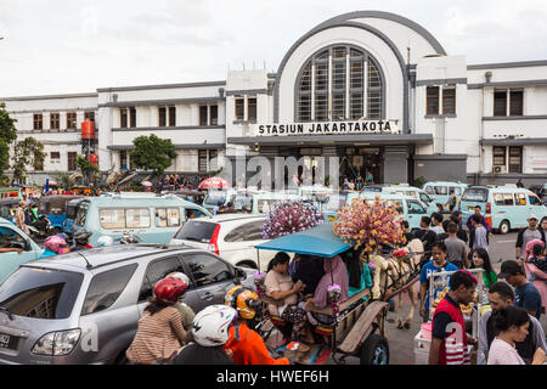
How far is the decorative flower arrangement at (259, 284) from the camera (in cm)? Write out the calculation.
Endpoints: (259, 271), (259, 295)
Actual size ≈ 31.8 cm
Size in pixels = 295 - 271 = 24 px
Focal length ≈ 440 px
Depth = focal length × actual size / size in pixels = 440 × 31.8 / 24 = 583.0 cm
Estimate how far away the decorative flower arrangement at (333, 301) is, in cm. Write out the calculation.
Endpoints: (334, 283), (334, 315)
Actual size ≈ 36.4 cm
Size in pixels = 315 - 283 = 32 px
Depth = focal length × actual size / size in pixels = 440 × 36.4 / 32 = 500.5 cm
